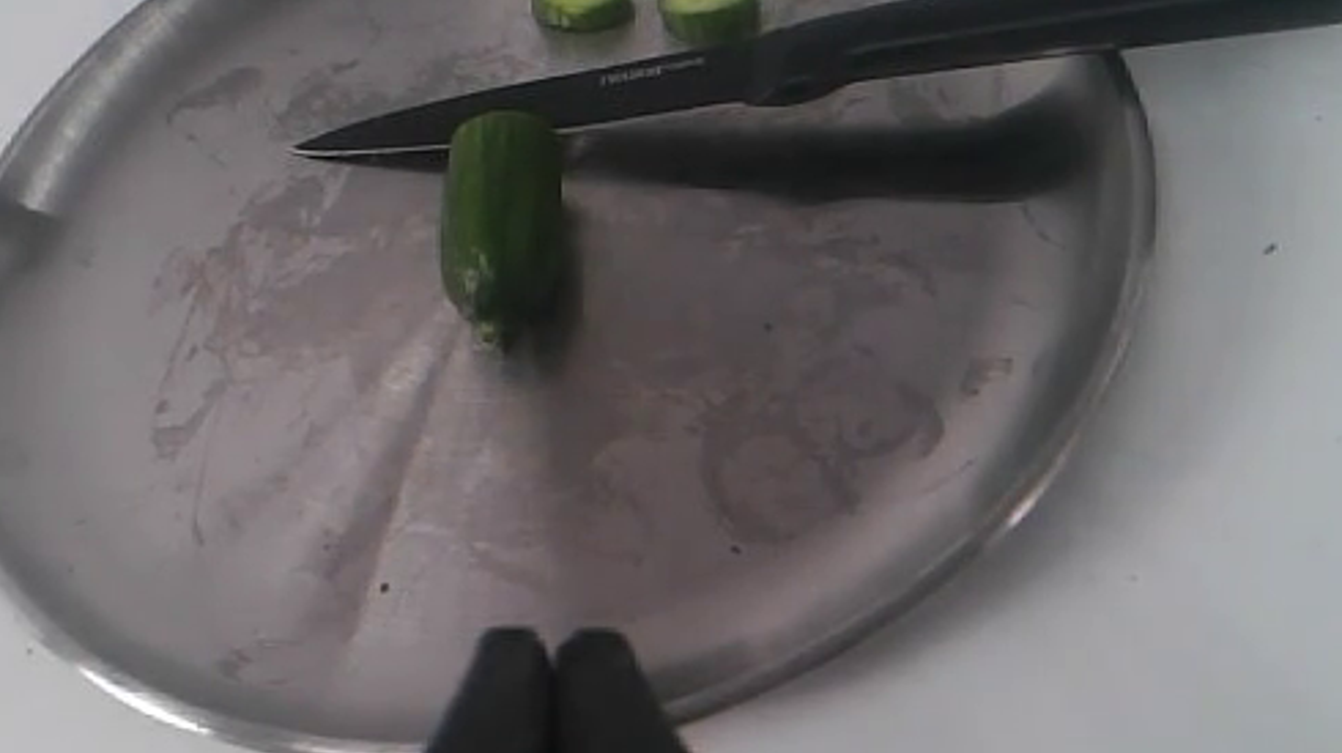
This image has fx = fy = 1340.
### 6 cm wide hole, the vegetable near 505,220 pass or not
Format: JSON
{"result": true}

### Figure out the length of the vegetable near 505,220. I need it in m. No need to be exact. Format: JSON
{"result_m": 0.05}

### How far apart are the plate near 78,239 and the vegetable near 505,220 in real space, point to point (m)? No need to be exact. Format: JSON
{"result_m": 0.11}

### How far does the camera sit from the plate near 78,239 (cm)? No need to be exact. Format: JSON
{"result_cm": 31}

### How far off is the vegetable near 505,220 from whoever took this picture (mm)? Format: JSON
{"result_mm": 266}

